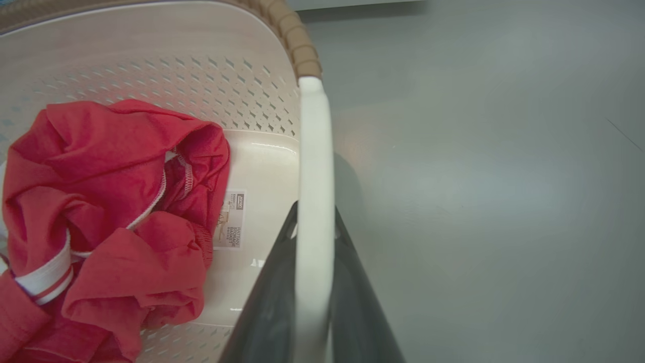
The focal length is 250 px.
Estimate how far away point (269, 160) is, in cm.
22.0
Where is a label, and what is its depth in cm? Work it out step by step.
Position in the image: (229, 230)
Edges: (227, 249), (233, 189)
Span in pixels = √((233 - 227)² + (249 - 189)²) = 60 px
Actual span ≈ 5.2 cm
Depth = focal length · actual span / span in pixels = 250 · 5.2 / 60 = 21.7 cm
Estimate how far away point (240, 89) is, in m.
0.175
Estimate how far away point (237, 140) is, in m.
0.218
